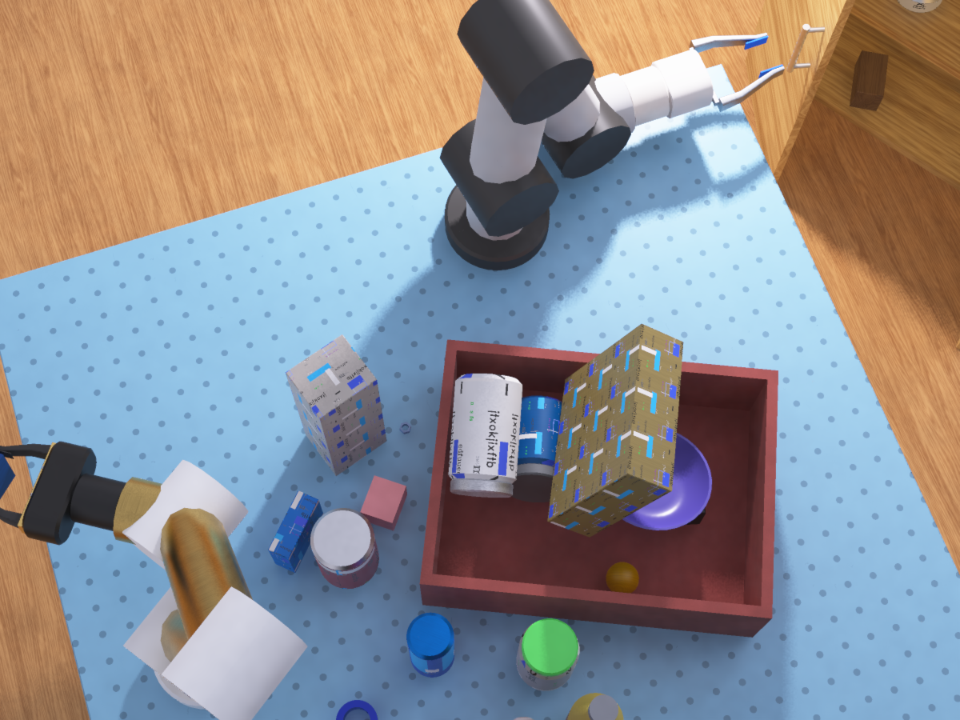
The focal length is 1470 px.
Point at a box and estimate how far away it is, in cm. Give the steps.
Pixel: (295, 532)
Edges: (279, 565), (313, 497)
Size in pixels = sqrt((313 - 279)^2 + (565 - 497)^2) = 76 px
Actual size: about 8.9 cm
Distance from the camera = focal length * actual size / size in pixels = 1470 * 8.9 / 76 = 172.1 cm
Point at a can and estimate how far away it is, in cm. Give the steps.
Pixel: (345, 548)
Edges: (316, 560), (374, 537)
Size in pixels = sqrt((374 - 316)^2 + (560 - 537)^2) = 62 px
Actual size: about 7.1 cm
Distance from the camera = focal length * actual size / size in pixels = 1470 * 7.1 / 62 = 168.3 cm
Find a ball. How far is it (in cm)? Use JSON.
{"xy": [622, 578], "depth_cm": 174.7}
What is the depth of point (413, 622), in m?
1.636
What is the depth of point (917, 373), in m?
2.575
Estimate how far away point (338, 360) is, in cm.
164.3
